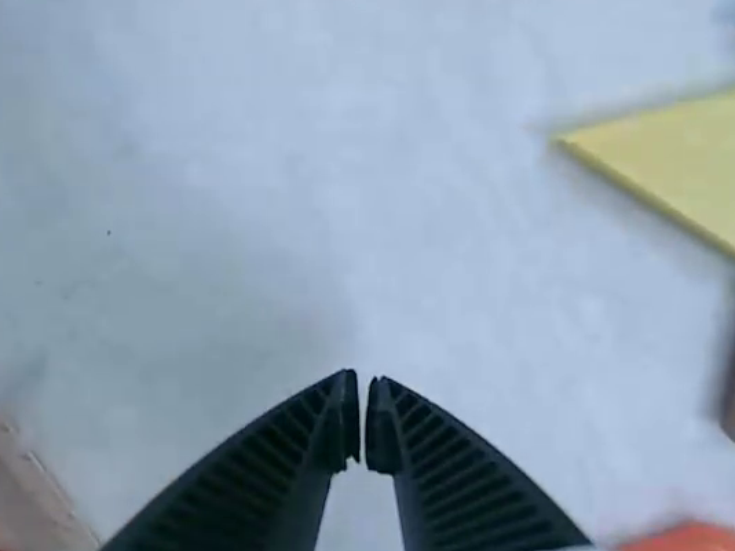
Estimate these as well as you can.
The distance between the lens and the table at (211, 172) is 13.3 cm.
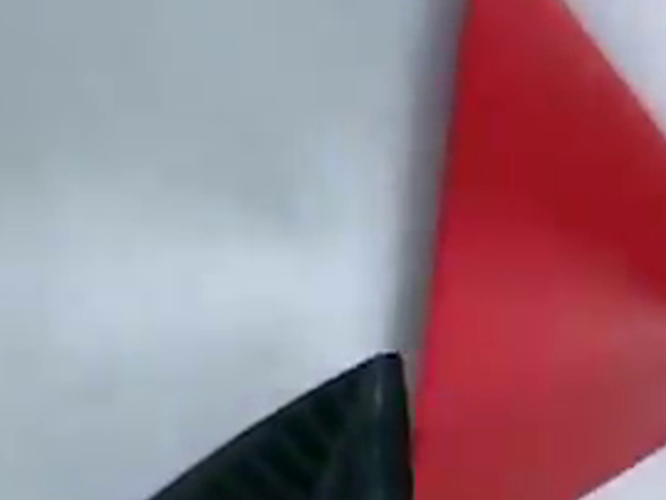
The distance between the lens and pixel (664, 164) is 11.8 cm.
